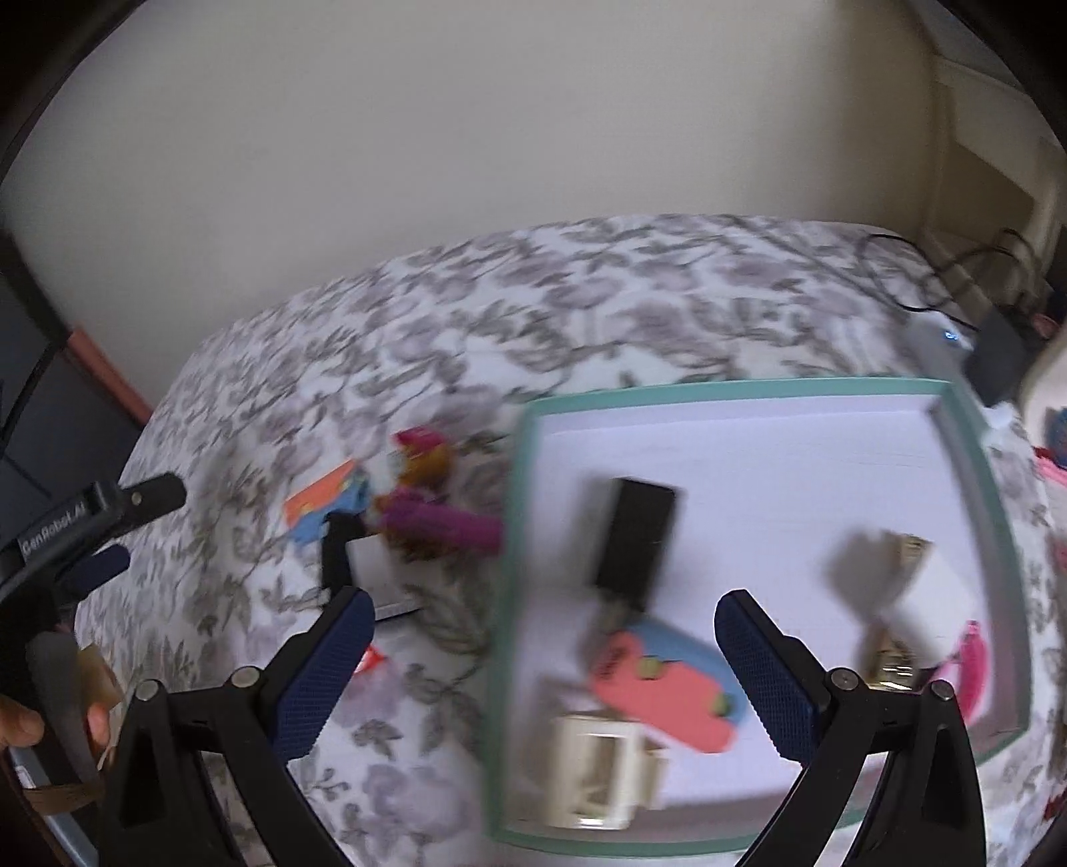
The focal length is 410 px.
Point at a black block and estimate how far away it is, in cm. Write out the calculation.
Location: (634, 541)
Edge pixels: (621, 602), (649, 482)
Size in pixels = sqrt((649 - 621)**2 + (602 - 482)**2) = 123 px
Real size ~ 5.3 cm
Distance from the camera = focal length * real size / size in pixels = 410 * 5.3 / 123 = 17.7 cm
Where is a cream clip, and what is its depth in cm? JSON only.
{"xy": [593, 766], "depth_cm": 13.7}
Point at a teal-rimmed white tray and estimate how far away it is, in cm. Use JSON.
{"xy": [746, 399], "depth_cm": 21.4}
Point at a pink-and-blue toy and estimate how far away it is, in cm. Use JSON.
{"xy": [667, 694], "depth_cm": 14.5}
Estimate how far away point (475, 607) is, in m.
0.211
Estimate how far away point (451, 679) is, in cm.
19.2
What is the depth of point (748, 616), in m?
0.087
